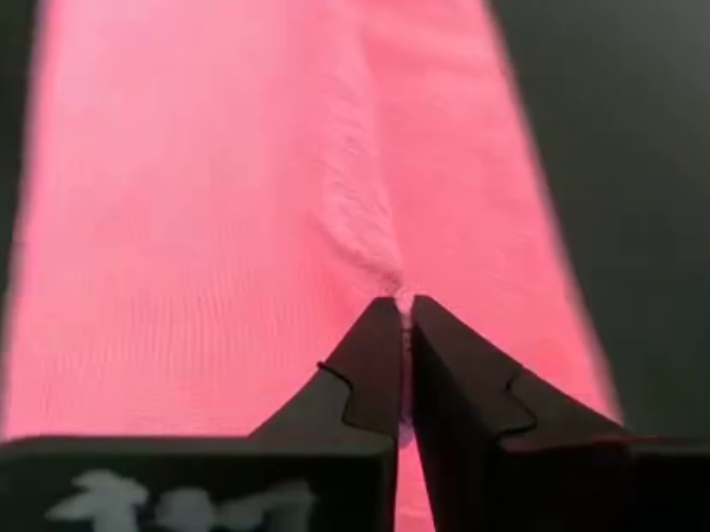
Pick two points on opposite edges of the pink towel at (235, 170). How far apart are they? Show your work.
True span: about 17.4 cm
Endpoints: (26, 175), (535, 164)
Span in the image = sqrt((535 - 26)^2 + (175 - 164)^2) = 509 px
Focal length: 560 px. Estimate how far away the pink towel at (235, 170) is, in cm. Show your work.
Distance from the camera = focal length * true span / span in the image = 560 * 17.4 / 509 = 19.1 cm
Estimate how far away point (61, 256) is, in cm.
17.7
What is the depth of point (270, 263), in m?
0.17
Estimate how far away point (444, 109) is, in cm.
19.7
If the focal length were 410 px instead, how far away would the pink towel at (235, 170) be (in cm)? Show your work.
Distance from the camera = focal length * true span / span in the image = 410 * 17.4 / 509 = 14.0 cm
